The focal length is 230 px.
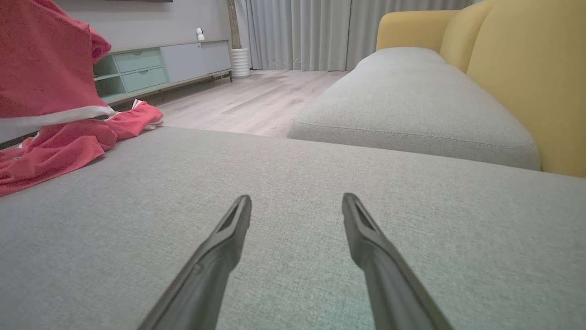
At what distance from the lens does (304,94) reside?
2248 mm

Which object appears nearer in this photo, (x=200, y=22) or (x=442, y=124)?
(x=442, y=124)

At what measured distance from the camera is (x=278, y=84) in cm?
276.5

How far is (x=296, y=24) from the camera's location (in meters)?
3.353

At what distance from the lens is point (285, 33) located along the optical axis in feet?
11.419

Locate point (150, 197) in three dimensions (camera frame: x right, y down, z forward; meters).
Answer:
(-0.154, 0.015, 0.240)

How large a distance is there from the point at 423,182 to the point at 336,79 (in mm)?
2953

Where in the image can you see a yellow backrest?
(526, 68)

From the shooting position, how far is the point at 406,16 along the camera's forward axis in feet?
7.059

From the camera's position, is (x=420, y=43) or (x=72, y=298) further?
(x=420, y=43)

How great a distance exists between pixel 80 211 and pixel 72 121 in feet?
0.603

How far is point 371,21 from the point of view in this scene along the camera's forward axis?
3.002 meters

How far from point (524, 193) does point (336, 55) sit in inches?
146.91

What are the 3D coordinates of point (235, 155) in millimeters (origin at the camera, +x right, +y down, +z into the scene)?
(-82, -40, 321)

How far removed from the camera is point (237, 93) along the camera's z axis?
2.453 metres

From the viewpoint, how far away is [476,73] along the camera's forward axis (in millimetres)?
992

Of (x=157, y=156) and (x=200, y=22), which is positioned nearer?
(x=157, y=156)

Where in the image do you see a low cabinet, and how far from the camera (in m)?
(151,68), 1.995 m

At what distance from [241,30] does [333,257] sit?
418.6cm
